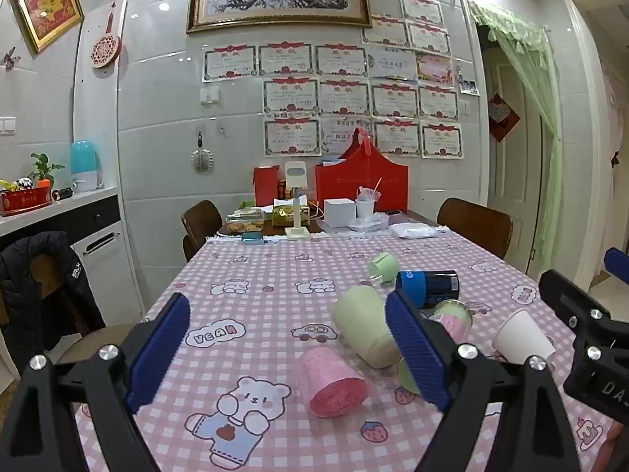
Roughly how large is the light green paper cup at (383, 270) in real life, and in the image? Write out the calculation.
True size ≈ 6.1 cm
Edge pixels: (383, 251), (383, 282)
Size in pixels = 282 − 251 = 31 px
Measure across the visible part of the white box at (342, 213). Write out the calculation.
True size ≈ 11.4 cm
Edge pixels: (324, 213), (355, 213)
Size in pixels = 355 − 324 = 31 px
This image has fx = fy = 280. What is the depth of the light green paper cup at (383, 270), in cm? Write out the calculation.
Distance = focal length × true size / size in pixels = 280 × 6.1 / 31 = 55.1 cm
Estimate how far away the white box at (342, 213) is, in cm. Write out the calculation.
Distance = focal length × true size / size in pixels = 280 × 11.4 / 31 = 103.0 cm
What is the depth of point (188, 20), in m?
1.128
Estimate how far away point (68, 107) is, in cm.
116.1
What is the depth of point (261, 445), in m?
0.207
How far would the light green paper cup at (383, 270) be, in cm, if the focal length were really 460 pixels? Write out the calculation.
Distance = focal length × true size / size in pixels = 460 × 6.1 / 31 = 90.5 cm
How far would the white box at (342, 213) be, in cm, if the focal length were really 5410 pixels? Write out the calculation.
Distance = focal length × true size / size in pixels = 5410 × 11.4 / 31 = 1989.5 cm
